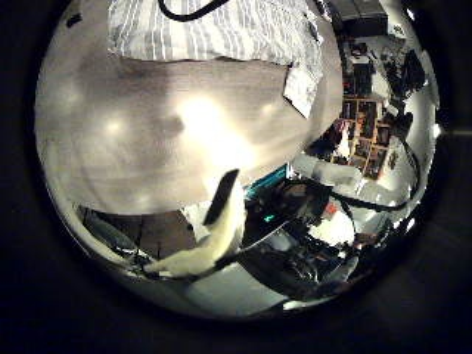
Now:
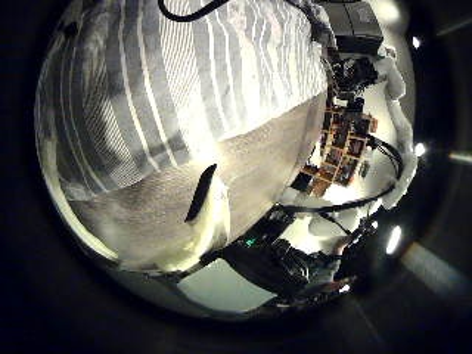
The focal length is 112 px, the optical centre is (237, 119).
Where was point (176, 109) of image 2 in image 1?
[207, 27]
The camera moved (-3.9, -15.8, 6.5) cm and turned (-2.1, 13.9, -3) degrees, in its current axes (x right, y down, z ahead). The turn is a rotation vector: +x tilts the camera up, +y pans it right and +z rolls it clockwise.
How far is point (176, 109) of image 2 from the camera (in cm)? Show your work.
Match in image 1: (207, 27)
Lens distortion: too large to triangulate
Estimated depth: about 6.3 cm
